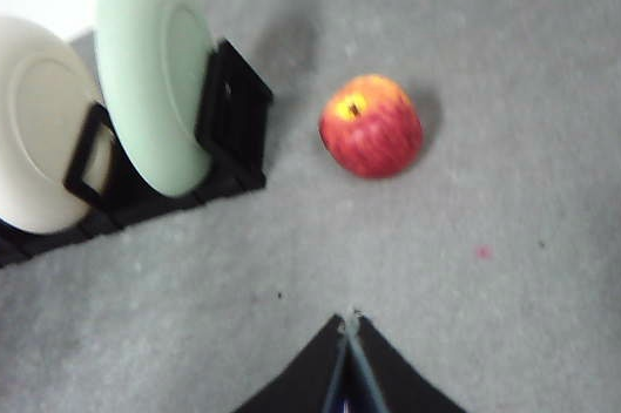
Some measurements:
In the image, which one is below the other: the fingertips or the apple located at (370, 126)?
the fingertips

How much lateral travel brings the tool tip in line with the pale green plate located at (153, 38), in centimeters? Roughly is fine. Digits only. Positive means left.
14

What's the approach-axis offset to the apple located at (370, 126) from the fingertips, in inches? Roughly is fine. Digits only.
10

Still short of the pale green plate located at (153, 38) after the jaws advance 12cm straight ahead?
yes

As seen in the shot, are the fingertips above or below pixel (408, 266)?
below

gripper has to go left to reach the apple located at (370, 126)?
no

